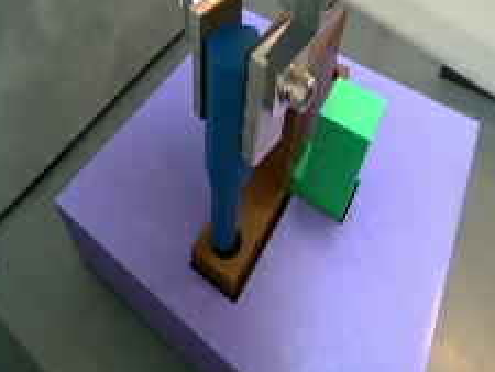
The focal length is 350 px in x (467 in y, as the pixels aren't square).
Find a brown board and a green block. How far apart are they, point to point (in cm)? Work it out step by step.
Brown board: at (265, 216), depth ≈ 21.4 cm
Green block: at (342, 146), depth ≈ 19.4 cm
Offset in the image plane ≈ 5.1 cm
Depth offset = 21.4 - 19.4 = 2.0 cm
Straight-line distance = √(offset in the image plane² + depth offset²) = √(5.1² + 2.0²) = 5.5 cm
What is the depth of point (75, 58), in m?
0.335
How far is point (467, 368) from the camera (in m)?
0.230
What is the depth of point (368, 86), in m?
0.289
